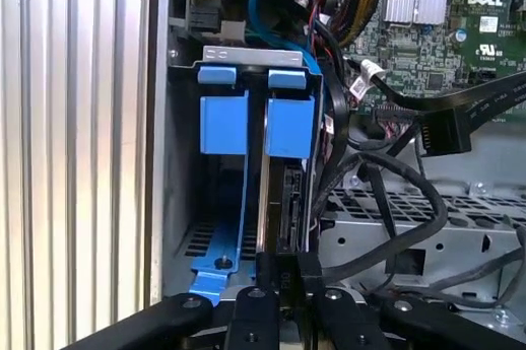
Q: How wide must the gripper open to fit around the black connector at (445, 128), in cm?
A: I'd say 1.4cm.
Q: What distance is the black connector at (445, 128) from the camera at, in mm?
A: About 121mm.
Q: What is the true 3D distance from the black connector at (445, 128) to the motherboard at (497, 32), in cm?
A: Just about 23.6cm.
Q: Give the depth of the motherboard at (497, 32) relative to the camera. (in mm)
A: Somewhere near 303mm.
